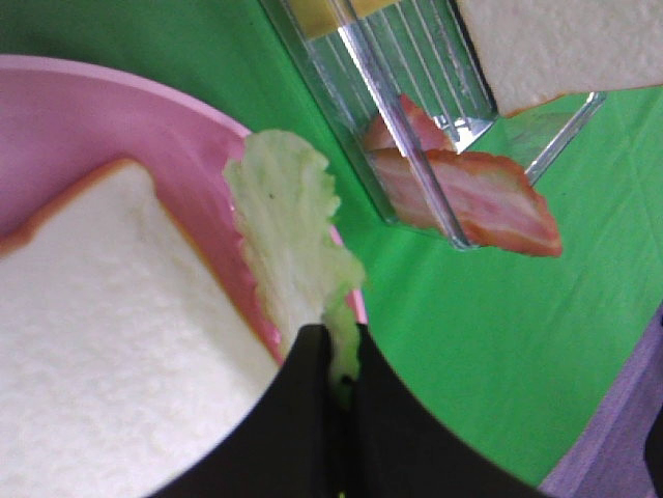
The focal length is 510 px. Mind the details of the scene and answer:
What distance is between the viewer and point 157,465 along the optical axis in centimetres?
15.7

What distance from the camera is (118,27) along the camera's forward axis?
16.8 cm

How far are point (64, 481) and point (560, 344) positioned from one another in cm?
29.4

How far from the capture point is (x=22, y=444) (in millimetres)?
134

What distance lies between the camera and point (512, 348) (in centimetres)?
30.4

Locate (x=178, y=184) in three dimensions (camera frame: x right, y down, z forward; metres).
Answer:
(-0.049, -0.014, 0.168)

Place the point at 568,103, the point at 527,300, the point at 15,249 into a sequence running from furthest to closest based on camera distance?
1. the point at 527,300
2. the point at 568,103
3. the point at 15,249

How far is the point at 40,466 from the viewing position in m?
0.137

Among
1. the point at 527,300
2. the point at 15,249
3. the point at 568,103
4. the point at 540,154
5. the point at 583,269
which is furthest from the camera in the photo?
the point at 583,269

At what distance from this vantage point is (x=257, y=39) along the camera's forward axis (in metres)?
0.197

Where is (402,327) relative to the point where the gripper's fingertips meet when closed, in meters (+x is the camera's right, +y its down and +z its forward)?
(0.036, 0.017, 0.129)

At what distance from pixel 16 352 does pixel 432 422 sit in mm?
112

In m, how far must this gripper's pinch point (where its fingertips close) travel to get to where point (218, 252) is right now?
0.069

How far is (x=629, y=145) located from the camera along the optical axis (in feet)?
1.226

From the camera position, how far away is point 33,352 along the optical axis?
136 millimetres

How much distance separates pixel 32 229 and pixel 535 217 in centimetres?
14.6

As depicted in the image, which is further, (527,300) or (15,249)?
(527,300)

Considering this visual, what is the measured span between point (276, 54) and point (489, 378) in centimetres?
21.1

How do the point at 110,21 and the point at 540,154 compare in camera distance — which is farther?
the point at 540,154

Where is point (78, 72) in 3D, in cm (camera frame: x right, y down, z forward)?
(-6.4, -3.9, 13.2)

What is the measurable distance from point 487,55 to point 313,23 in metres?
0.112

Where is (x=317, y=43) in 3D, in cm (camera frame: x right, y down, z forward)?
(-0.5, -7.5, 20.9)

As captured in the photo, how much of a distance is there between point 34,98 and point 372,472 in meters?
0.127

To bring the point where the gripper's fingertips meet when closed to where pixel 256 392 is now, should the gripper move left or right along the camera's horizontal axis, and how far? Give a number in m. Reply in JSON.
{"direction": "left", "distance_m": 0.025}

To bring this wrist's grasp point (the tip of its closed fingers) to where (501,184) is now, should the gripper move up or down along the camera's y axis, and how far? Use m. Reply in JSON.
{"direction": "up", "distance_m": 0.045}

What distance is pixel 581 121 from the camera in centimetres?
24.5

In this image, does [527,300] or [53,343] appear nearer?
[53,343]
